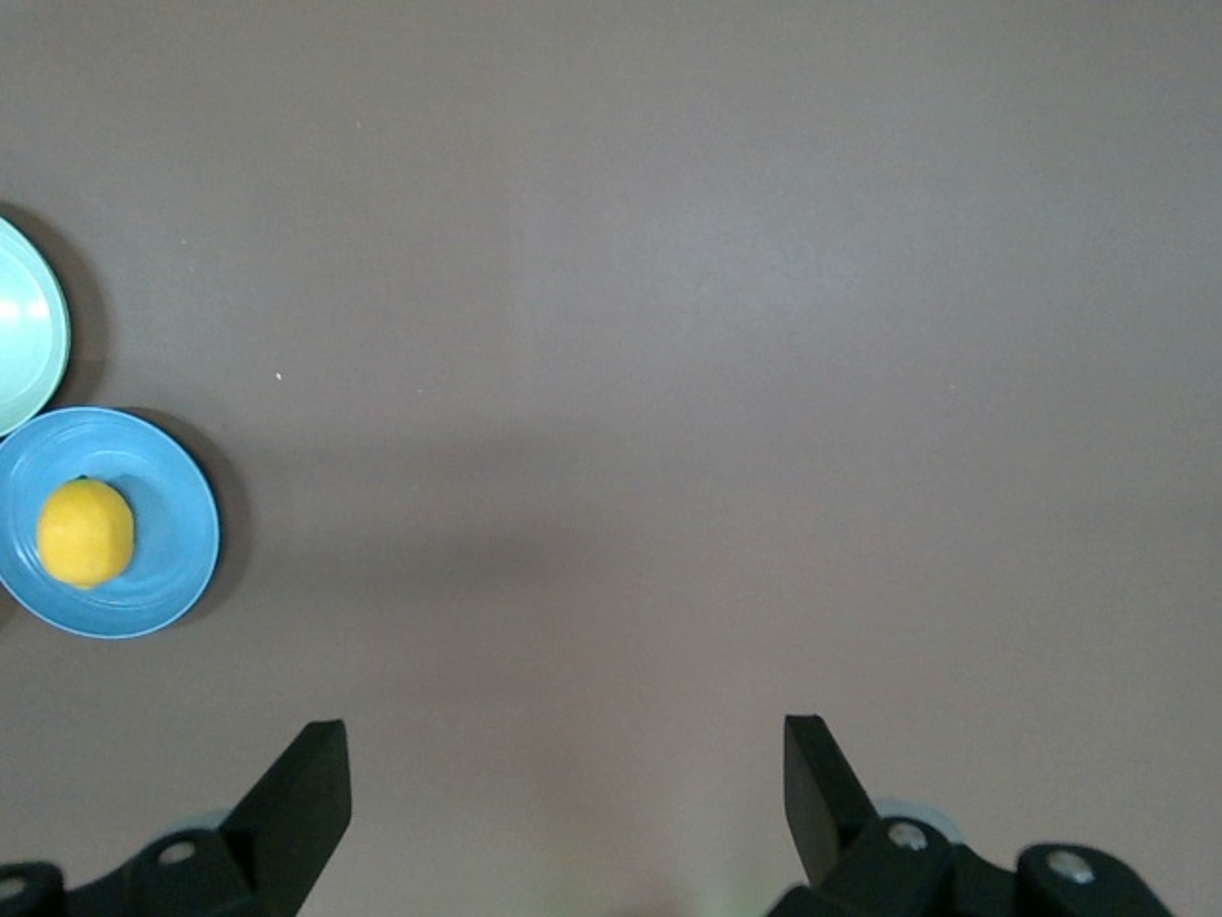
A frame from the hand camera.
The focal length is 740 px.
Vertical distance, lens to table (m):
0.61
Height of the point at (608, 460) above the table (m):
0.00
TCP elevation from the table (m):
0.46
